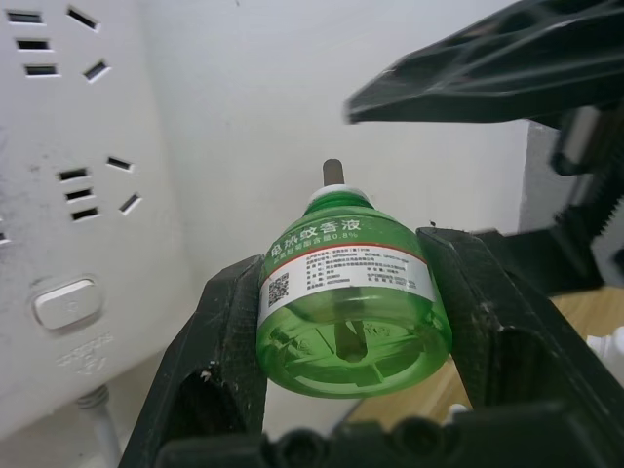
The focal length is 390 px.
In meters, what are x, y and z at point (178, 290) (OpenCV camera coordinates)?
(-0.056, 0.023, 0.155)

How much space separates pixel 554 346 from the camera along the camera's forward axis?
60 millimetres

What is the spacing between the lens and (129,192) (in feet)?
0.421

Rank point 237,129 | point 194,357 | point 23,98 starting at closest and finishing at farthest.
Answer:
1. point 194,357
2. point 23,98
3. point 237,129

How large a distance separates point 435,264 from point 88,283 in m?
0.110

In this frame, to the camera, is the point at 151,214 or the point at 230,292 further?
the point at 151,214

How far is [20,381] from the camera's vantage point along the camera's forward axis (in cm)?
12.5

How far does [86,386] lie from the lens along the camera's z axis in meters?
0.140

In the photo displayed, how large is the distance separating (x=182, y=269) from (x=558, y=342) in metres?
0.130

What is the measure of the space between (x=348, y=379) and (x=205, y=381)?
0.116 feet

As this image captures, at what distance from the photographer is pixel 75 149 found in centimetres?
11.3

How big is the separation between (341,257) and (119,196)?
8.8 cm

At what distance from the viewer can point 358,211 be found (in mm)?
87

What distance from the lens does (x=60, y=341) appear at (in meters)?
0.130

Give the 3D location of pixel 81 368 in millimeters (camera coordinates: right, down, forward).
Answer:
(-85, 48, 137)

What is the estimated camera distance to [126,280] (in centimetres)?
13.5

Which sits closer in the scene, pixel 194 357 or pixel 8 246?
pixel 194 357

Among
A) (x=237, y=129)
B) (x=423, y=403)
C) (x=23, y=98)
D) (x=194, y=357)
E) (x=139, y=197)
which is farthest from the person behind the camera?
(x=423, y=403)

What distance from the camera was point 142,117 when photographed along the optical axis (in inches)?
4.95

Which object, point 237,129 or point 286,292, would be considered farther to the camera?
point 237,129

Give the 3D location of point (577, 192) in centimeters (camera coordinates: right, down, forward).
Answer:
(8.1, -1.3, 11.8)

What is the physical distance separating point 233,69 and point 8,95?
0.103 metres

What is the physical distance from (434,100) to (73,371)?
14.7 cm
